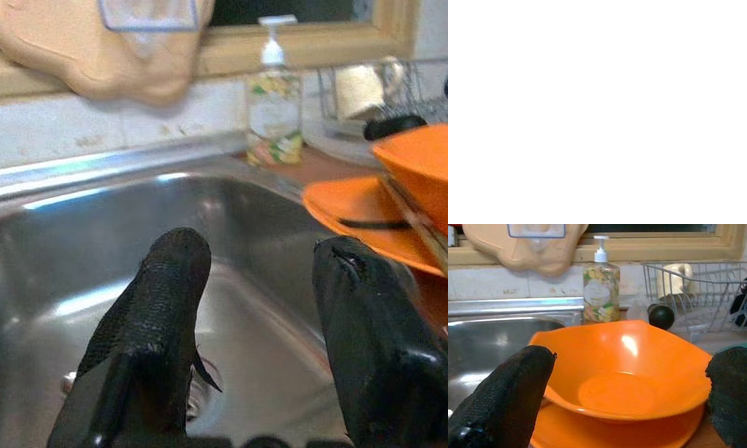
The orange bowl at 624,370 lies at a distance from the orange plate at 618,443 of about 4.6 inches.
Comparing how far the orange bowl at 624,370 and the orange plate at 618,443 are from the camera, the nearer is the orange plate.
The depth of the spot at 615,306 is 21.5 inches.
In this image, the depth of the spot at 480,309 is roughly 25.0 inches.
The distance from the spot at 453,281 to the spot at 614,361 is 20.9 inches.
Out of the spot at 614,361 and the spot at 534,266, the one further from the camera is the spot at 534,266.
